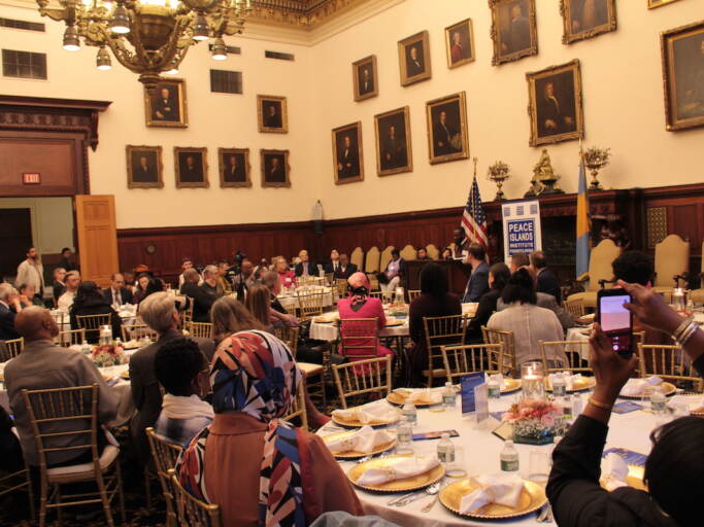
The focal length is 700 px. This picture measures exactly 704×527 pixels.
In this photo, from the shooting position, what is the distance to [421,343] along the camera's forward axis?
6958mm

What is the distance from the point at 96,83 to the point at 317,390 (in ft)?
39.0

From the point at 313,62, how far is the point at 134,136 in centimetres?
574

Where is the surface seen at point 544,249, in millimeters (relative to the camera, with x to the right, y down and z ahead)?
(3678, -266, 13283)

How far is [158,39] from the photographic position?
885 cm

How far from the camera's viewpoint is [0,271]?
2099 cm

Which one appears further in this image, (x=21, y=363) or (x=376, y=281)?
(x=376, y=281)

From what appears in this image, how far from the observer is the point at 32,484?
5.09m

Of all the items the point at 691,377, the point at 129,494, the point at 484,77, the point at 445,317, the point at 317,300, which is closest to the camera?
the point at 691,377

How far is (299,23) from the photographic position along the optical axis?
1982cm

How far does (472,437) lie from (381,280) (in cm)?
1262

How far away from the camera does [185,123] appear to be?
18.1 m

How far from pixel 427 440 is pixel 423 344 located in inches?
140

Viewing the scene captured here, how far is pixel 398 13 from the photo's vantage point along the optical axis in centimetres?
1700

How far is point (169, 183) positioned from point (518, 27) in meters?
9.37

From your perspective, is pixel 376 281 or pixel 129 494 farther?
pixel 376 281

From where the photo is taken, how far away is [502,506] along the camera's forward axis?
8.11ft

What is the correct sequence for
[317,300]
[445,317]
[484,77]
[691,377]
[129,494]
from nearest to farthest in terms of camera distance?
[691,377] → [129,494] → [445,317] → [317,300] → [484,77]

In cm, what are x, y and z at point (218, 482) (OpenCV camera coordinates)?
(-44, 72, 229)

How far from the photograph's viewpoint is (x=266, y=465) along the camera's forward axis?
220 centimetres

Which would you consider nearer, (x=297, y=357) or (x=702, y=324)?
(x=702, y=324)

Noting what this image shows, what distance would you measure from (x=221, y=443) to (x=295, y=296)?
8923 millimetres

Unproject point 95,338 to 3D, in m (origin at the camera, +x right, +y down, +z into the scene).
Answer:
(-3.21, 0.93, 8.80)
